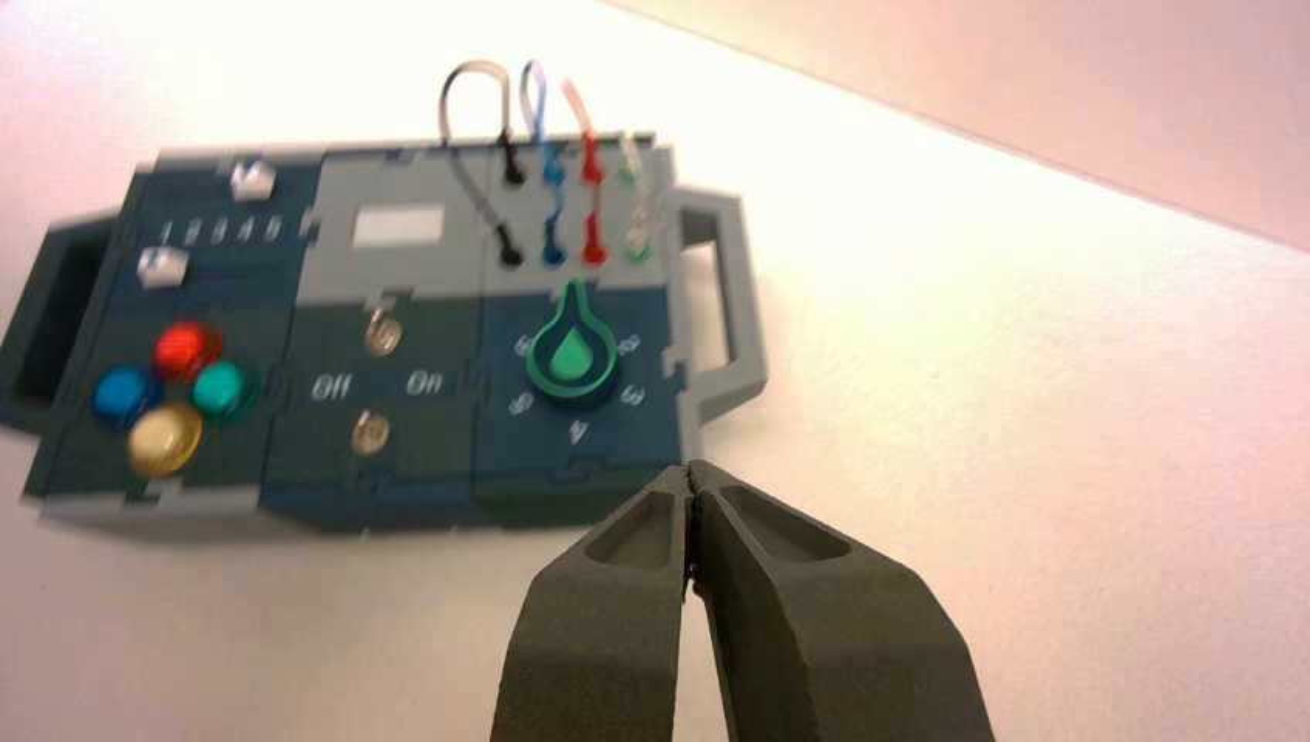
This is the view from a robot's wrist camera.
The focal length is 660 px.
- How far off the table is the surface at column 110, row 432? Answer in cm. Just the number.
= 8.7
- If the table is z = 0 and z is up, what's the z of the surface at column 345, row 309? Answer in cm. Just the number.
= 8.6
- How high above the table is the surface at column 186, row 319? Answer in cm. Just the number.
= 8.7
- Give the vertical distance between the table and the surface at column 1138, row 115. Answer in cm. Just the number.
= 5.6
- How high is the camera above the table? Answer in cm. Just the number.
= 38.8
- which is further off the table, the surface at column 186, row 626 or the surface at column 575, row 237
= surface at column 575, row 237
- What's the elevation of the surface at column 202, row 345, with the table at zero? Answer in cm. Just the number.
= 9.4
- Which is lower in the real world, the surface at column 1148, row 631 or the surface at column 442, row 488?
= surface at column 1148, row 631
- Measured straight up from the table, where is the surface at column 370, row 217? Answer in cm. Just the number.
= 8.5
